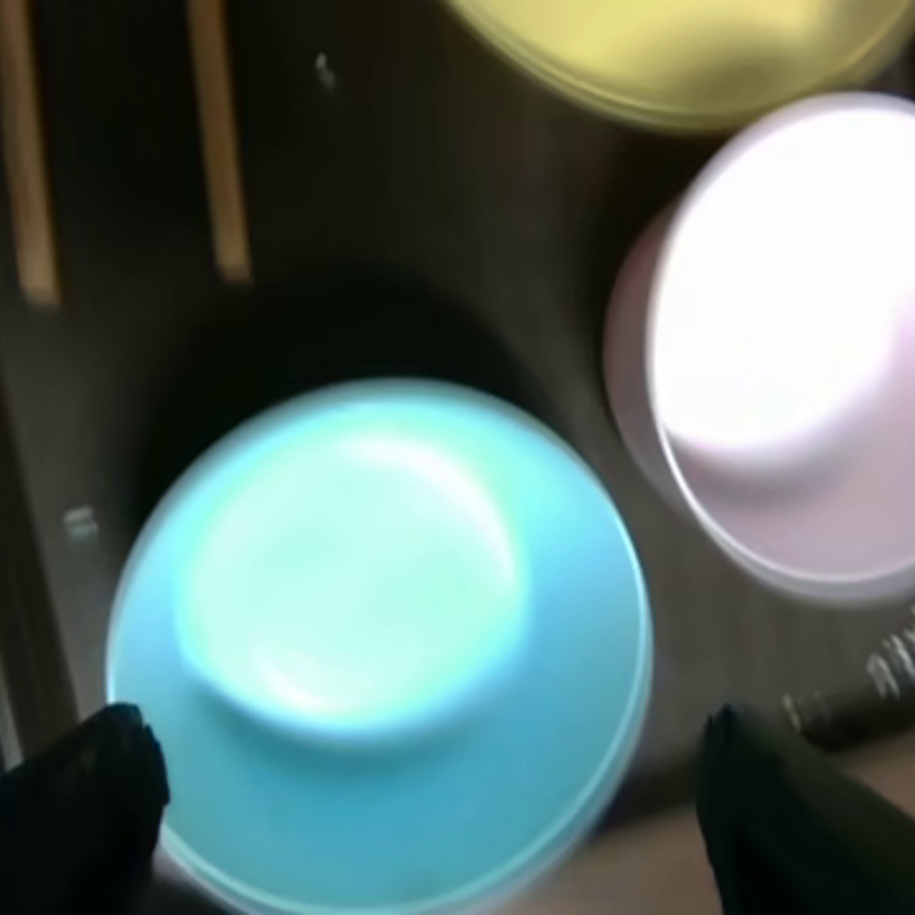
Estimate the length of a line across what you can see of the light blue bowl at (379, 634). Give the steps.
True size ~ 11.7 cm
Opposite edges: (108, 646), (649, 646)
Apparent size = 649 - 108 = 541 px
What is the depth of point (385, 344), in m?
0.216
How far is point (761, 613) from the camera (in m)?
0.254
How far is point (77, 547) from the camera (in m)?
0.201
